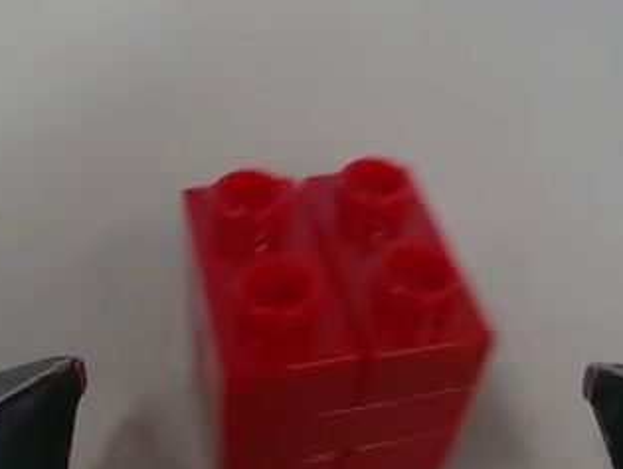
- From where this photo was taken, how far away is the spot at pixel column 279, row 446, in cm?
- Roughly 9.3 centimeters from the viewpoint.
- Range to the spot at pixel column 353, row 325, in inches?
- 3.5 inches.
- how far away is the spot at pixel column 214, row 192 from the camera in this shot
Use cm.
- Looks like 10.0 centimeters.
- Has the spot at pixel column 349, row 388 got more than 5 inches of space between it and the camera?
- no
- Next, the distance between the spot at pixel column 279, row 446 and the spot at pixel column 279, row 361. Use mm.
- ~13 millimeters
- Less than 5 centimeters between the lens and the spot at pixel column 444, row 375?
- no
